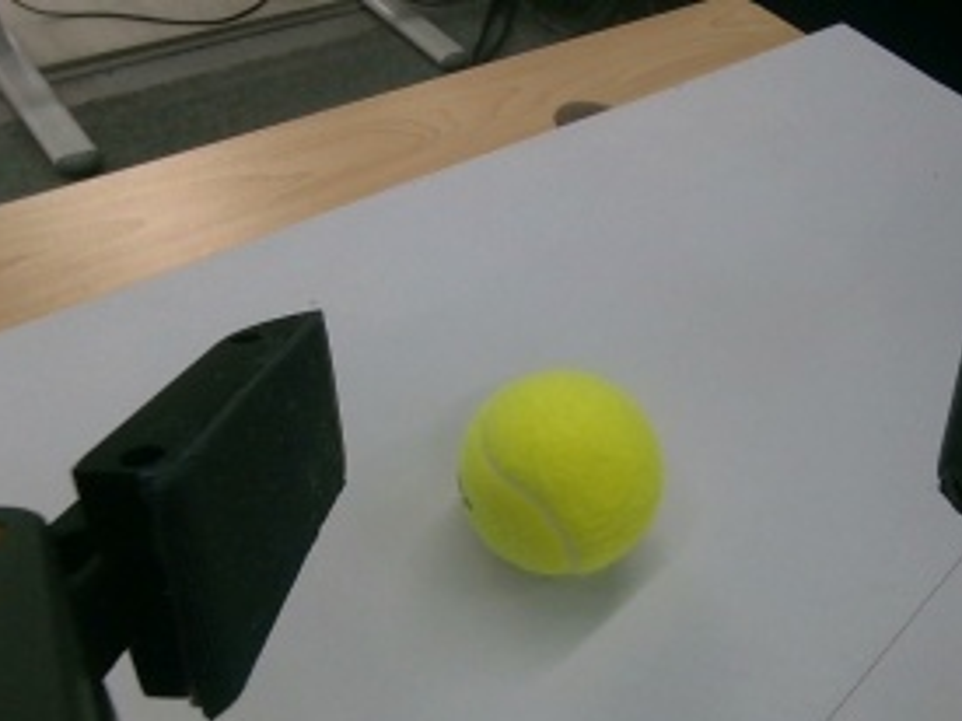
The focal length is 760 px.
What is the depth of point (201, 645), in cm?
7.1
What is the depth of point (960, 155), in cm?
49.4
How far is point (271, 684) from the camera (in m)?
0.22
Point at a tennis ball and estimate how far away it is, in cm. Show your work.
Position in the image: (561, 449)
Endpoints: (559, 372), (559, 572)
Size in pixels = 572 − 372 = 200 px
Actual size ≈ 6.1 cm
Depth = focal length × actual size / size in pixels = 760 × 6.1 / 200 = 23.2 cm
